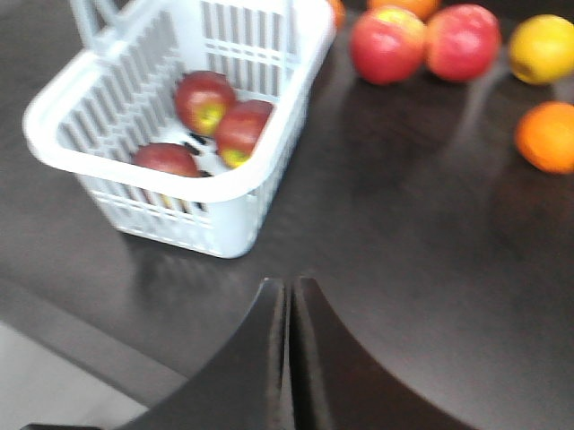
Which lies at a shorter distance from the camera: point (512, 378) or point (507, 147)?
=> Point (512, 378) is in front.
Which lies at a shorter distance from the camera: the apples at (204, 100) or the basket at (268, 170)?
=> The basket is in front.
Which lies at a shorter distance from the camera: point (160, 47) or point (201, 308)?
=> Point (201, 308) is in front.
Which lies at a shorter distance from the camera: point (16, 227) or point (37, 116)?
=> Point (37, 116) is in front.
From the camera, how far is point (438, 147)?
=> Roughly 21.1 in.
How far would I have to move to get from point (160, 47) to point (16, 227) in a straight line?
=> That's roughly 9.5 in.
